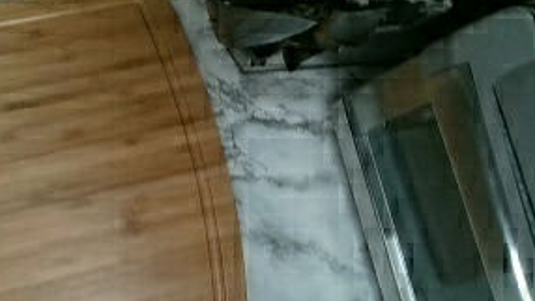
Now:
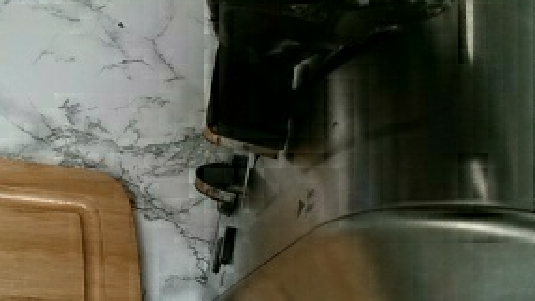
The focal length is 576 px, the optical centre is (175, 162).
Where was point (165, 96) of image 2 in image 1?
out of view
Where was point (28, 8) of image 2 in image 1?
out of view
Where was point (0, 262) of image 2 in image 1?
[103, 45]
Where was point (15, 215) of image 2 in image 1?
[100, 17]
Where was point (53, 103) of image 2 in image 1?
out of view
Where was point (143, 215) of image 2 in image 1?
out of view
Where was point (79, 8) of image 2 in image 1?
out of view
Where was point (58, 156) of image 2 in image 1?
out of view
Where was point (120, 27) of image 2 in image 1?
out of view
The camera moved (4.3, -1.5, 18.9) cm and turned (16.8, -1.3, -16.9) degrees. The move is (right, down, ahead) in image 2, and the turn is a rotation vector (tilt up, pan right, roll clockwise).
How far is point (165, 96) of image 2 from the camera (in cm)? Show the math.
Match in image 1: out of view, so can't triangulate
Depth ~ 33.3 cm
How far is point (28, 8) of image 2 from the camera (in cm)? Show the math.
Match in image 1: out of view, so can't triangulate
Depth ~ 34.3 cm
